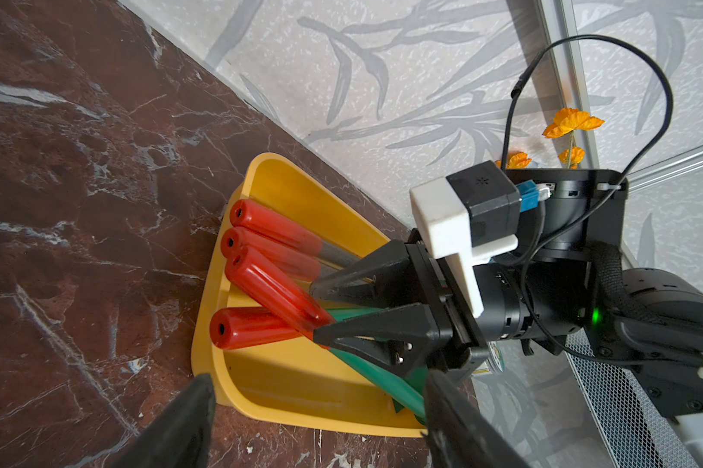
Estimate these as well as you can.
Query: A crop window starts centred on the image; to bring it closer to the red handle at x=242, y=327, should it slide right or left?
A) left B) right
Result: A
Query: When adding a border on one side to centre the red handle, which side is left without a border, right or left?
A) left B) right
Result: B
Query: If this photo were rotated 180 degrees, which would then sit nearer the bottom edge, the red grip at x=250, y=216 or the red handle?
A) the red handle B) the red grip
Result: B
